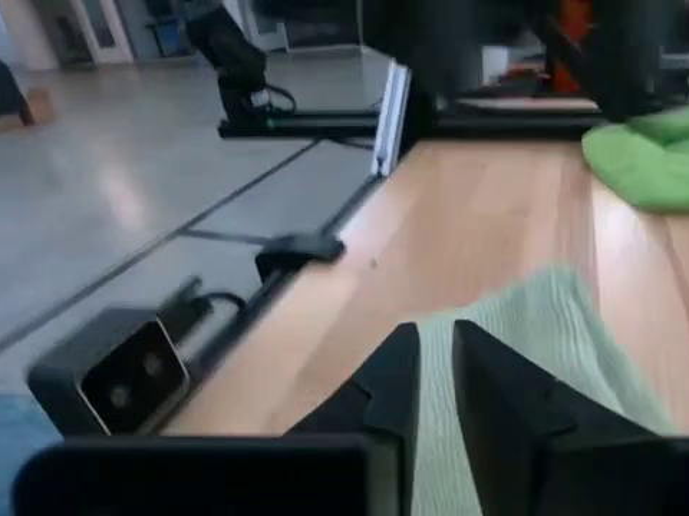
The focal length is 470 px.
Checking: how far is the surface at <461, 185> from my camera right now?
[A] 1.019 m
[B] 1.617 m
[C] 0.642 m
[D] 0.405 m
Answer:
[D] 0.405 m
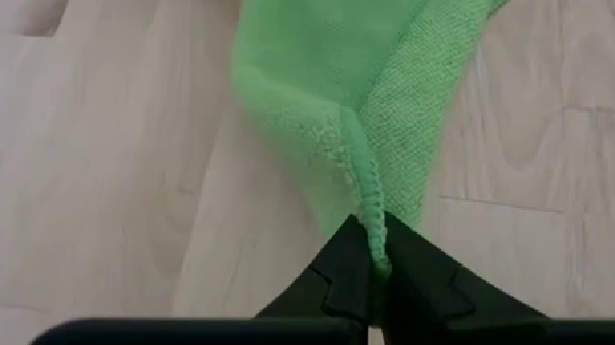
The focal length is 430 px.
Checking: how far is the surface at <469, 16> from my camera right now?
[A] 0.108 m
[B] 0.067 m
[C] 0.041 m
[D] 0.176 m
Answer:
[D] 0.176 m
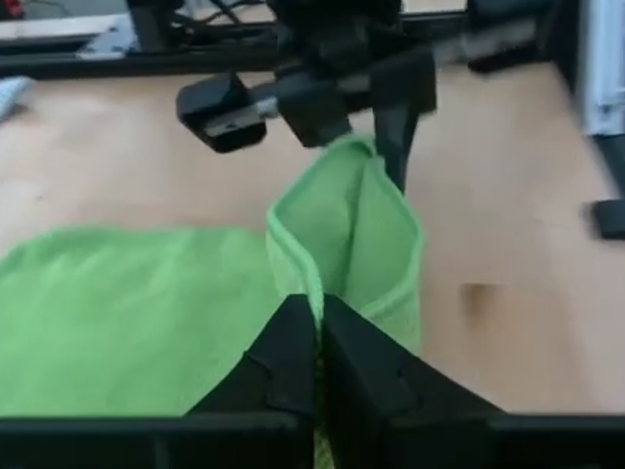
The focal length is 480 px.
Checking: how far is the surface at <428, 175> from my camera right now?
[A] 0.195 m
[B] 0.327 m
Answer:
[B] 0.327 m
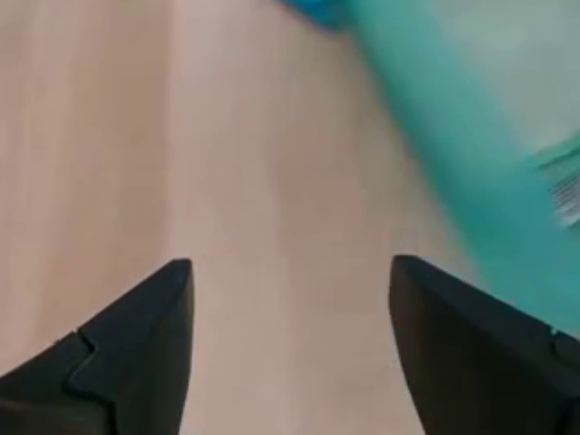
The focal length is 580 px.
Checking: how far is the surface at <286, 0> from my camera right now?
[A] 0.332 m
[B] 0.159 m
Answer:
[A] 0.332 m
